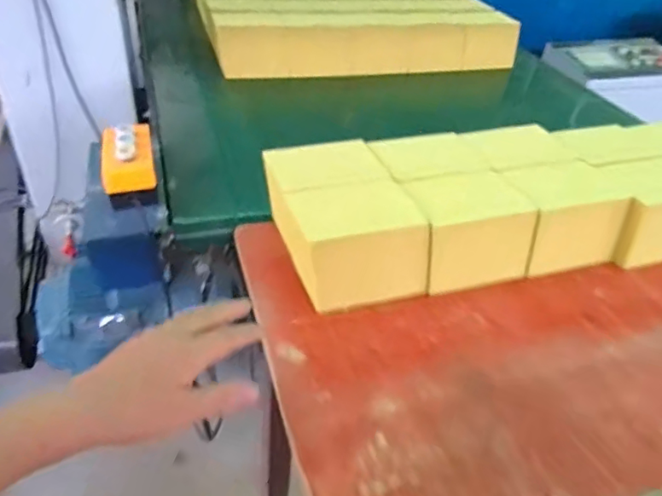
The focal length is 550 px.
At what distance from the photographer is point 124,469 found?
1374mm

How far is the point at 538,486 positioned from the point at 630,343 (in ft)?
0.877

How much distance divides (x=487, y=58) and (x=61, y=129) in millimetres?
1090

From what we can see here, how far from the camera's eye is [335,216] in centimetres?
67.3

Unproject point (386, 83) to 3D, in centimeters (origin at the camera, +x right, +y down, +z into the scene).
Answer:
(14.5, -43.5, 144.3)

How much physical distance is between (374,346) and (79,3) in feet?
3.393

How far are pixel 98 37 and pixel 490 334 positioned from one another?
108.0 cm

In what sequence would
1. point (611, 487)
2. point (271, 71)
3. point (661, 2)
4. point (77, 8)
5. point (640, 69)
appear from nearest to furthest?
point (611, 487) < point (77, 8) < point (271, 71) < point (640, 69) < point (661, 2)

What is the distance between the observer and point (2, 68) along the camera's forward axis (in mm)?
1217

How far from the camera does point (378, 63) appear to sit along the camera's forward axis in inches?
55.52

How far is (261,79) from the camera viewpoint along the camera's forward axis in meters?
1.357

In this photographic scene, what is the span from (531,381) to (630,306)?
0.223 metres

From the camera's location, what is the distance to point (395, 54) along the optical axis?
140.8 cm

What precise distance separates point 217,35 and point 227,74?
92 mm

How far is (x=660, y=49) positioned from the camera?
2056 millimetres

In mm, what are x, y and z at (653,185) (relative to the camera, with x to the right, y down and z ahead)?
(465, -91, 790)

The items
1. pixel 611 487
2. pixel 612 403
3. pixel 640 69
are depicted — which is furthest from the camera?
pixel 640 69

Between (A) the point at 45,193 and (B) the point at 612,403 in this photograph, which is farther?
(A) the point at 45,193

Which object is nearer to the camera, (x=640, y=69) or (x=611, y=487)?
(x=611, y=487)

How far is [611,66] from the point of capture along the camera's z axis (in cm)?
187.0

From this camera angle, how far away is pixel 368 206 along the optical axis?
2.307ft

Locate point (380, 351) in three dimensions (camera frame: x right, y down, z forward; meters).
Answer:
(0.060, 0.126, 0.668)

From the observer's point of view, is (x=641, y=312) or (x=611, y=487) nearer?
(x=611, y=487)
